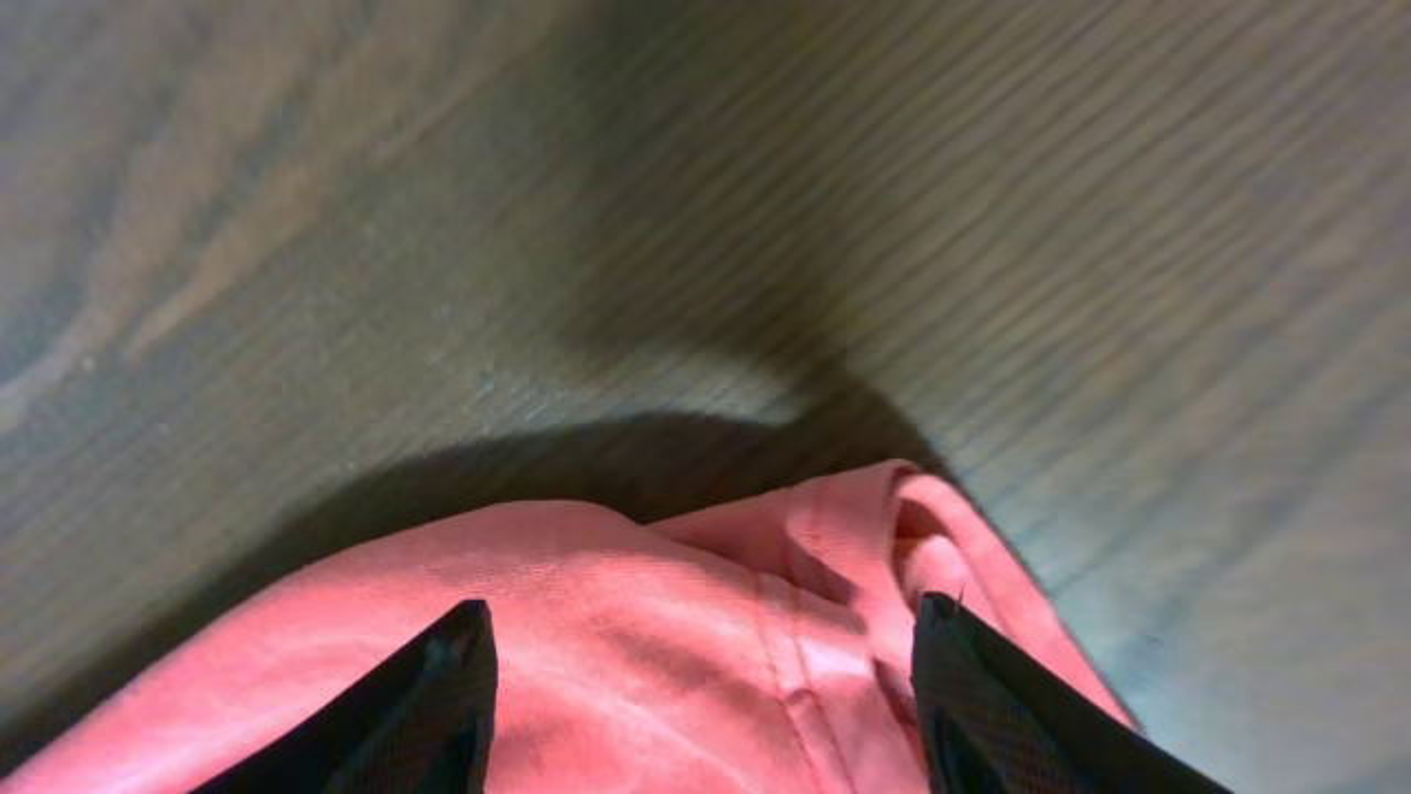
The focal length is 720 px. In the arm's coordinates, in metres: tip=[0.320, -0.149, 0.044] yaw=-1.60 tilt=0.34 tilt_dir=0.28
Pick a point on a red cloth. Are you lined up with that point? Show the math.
Red cloth: at (702, 631)
Where the gripper would land: (726, 541)
Error right in the picture ≈ -0.005 m
Error up in the picture ≈ -0.017 m
Picture right, in the arm's axes = (cos(yaw), sin(yaw)) = (cos(-1.60), sin(-1.60)) = (-0.029, -1.000)
Picture up, in the arm's axes = (-sin(yaw), cos(yaw)) = (1.000, -0.029)
Move = error right · picture right + error up · picture up = -0.005 · (-0.029, -1.000) + (-0.017) · (1.000, -0.029) = (-0.017, 0.005) m
Target = tip + move = (0.320, -0.149) + (-0.017, 0.005) = (0.303, -0.144) m
Length of the move = √((-0.017)² + 0.005²) = 0.018 m
Lined up (within 0.02 m)? 0.018 < 0.02, so yes
